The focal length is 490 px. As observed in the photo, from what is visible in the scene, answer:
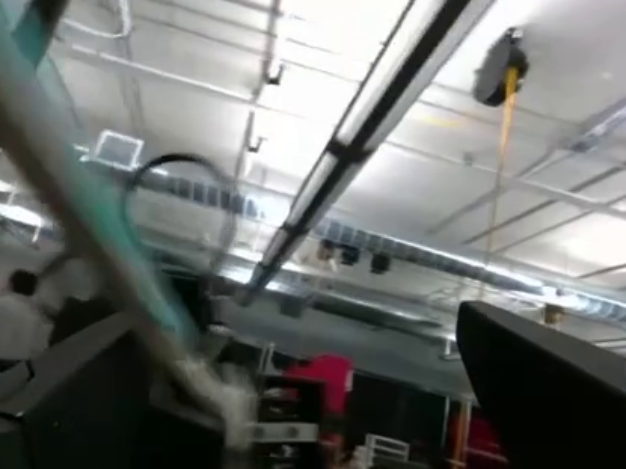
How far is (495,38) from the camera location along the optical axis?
2.23 metres

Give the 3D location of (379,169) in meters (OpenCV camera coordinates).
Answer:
(0.433, -0.434, 3.329)

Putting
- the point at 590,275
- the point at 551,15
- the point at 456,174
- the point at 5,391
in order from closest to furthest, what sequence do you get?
the point at 5,391 < the point at 551,15 < the point at 456,174 < the point at 590,275

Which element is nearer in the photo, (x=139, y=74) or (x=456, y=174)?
(x=139, y=74)

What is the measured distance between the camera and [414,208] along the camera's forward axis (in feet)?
12.14

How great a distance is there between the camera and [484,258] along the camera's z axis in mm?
4125

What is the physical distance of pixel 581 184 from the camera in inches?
123.48

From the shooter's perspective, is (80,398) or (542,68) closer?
(80,398)

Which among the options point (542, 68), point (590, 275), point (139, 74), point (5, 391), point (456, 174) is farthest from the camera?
point (590, 275)

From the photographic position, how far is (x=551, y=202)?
3359mm

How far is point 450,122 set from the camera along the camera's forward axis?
280.8 centimetres

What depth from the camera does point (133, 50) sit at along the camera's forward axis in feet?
8.96

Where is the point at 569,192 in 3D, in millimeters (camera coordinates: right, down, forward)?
(1600, -266, 3242)

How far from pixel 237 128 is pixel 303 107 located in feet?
1.78

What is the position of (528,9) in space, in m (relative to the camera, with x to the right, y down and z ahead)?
(0.868, -0.914, 2.074)

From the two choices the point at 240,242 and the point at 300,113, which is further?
the point at 240,242

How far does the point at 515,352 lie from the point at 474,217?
3.77m

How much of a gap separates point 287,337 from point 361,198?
1632 millimetres

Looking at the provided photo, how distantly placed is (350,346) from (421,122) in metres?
2.39

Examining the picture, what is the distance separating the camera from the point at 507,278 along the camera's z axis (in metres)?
4.13

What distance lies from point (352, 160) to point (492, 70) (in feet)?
2.55

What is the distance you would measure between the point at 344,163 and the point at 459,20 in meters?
1.11

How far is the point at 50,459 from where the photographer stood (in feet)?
0.20
